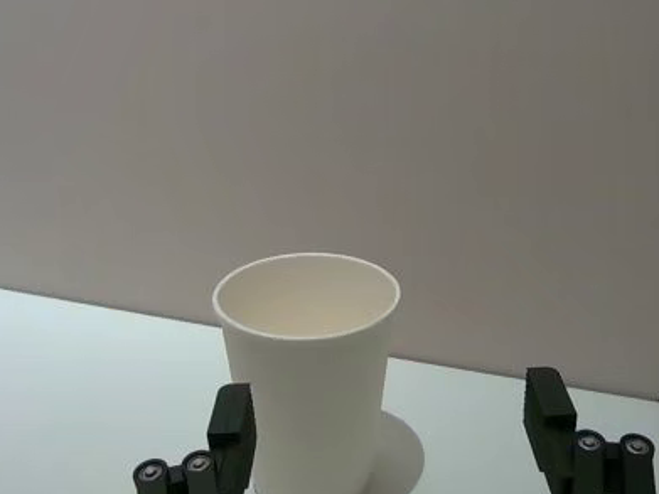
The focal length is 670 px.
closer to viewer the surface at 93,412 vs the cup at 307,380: The cup at 307,380.
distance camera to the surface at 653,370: 40.7cm.
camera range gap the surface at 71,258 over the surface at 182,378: 8.6cm.
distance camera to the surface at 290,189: 44.5cm.
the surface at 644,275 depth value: 38.3cm.
